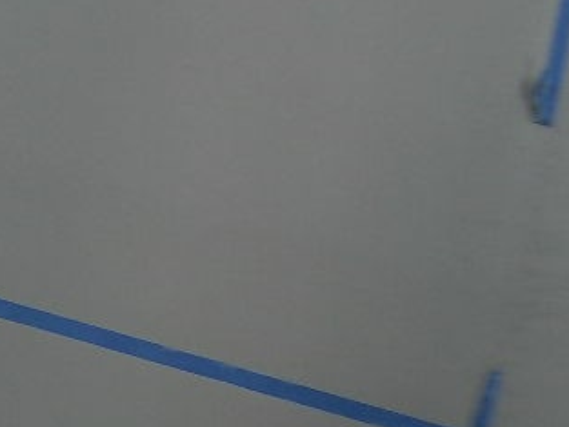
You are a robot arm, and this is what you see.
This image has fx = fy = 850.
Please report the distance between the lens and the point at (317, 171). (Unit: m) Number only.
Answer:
0.463
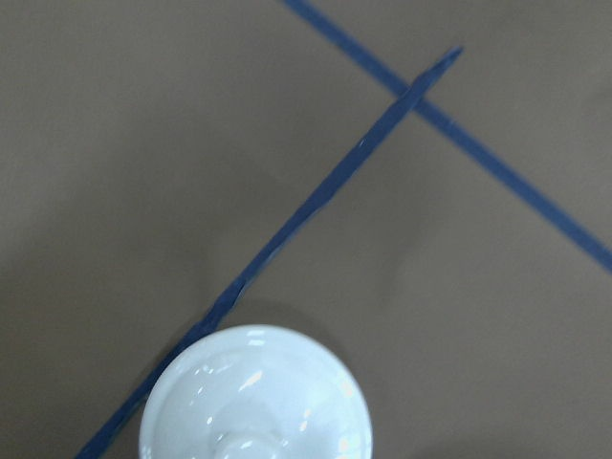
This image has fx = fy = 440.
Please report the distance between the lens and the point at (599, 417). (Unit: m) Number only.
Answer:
0.226
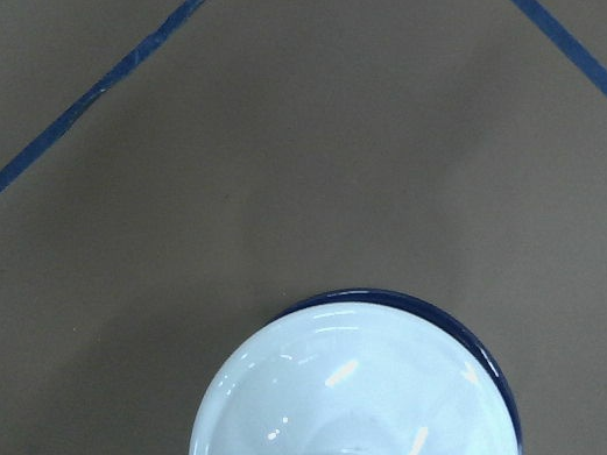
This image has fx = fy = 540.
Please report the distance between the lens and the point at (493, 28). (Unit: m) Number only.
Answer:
0.290
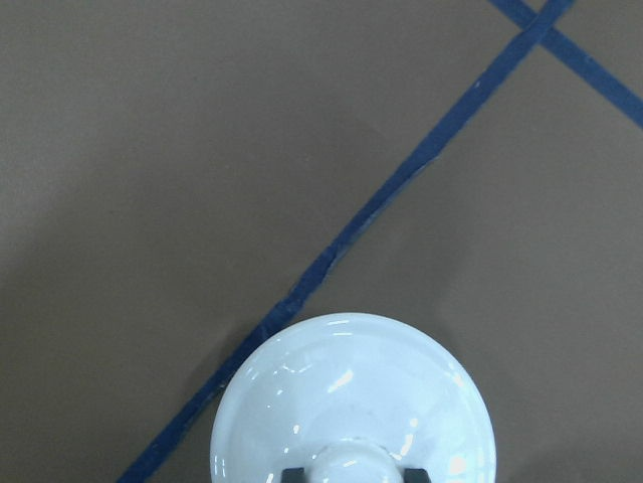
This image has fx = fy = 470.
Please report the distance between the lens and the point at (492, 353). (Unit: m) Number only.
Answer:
0.193
